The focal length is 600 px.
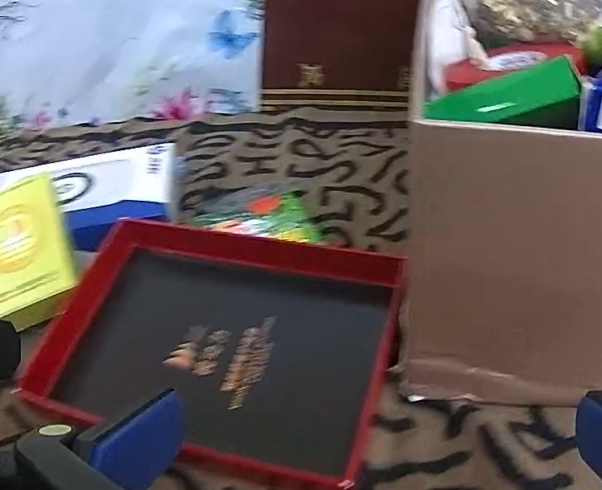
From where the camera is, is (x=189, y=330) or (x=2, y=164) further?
(x=2, y=164)

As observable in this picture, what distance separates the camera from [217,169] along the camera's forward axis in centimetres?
36.9

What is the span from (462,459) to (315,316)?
83mm

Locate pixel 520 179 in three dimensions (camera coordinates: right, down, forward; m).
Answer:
(0.057, -0.018, 0.150)

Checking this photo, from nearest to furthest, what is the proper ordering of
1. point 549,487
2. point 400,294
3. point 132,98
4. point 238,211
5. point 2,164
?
point 549,487
point 400,294
point 238,211
point 2,164
point 132,98

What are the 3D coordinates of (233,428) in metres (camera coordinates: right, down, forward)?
(-0.025, 0.065, 0.207)

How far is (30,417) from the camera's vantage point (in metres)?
0.22

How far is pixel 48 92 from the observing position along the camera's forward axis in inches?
18.87

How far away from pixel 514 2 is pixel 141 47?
0.29 meters

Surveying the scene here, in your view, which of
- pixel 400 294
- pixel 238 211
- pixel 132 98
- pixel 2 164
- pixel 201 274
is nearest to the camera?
pixel 400 294

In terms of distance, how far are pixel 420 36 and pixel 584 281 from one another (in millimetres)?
103

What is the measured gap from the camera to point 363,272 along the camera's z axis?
24.8 cm

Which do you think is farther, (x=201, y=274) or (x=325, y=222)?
(x=325, y=222)

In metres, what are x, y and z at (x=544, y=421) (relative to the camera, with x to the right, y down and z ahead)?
(0.088, 0.065, 0.201)

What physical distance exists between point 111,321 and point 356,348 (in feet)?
0.35

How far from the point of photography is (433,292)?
18.3 centimetres

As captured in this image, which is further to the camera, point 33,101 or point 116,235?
point 33,101

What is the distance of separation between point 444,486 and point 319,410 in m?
0.05

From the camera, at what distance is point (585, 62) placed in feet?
0.86

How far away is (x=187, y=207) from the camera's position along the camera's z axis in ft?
1.12

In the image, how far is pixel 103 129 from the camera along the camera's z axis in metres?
0.46

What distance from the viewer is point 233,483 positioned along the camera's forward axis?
191mm

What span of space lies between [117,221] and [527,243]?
0.19 meters
